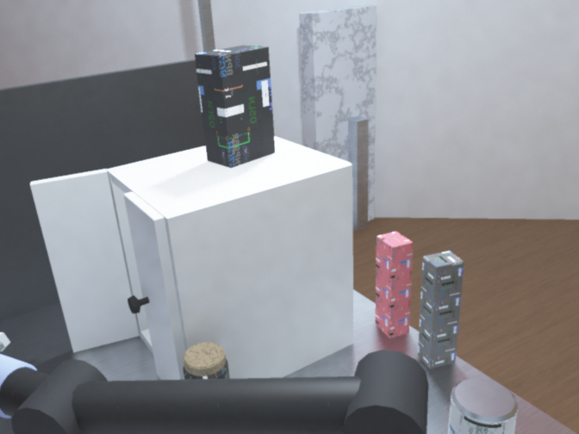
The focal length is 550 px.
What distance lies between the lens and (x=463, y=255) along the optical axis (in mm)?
2826

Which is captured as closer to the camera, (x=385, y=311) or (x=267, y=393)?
(x=267, y=393)

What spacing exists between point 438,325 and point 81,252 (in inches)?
23.03

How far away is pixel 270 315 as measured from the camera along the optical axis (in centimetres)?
82.2

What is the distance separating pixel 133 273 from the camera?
0.934 meters

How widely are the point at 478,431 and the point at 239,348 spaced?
337 millimetres

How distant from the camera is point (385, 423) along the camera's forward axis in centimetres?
45.4

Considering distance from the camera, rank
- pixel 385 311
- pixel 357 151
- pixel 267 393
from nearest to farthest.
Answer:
pixel 267 393 < pixel 385 311 < pixel 357 151

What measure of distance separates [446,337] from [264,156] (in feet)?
1.318

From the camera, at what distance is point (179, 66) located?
43.39 inches

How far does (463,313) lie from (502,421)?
1798mm

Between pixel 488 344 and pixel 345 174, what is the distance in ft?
5.284

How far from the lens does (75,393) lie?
525mm

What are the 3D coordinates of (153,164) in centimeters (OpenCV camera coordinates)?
(-22.1, -8.5, 87.6)

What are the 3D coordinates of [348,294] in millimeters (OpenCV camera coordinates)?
(96, 128, 905)

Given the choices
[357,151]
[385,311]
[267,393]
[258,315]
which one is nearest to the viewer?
[267,393]

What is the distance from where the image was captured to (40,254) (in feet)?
3.478

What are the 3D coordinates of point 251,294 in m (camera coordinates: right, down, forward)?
(-0.055, 0.113, 0.787)

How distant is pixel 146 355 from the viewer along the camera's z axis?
37.11 inches

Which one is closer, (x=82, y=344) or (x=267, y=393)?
(x=267, y=393)

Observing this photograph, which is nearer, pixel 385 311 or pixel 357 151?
pixel 385 311

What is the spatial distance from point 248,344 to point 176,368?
11.2 cm

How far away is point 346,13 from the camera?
2.707m
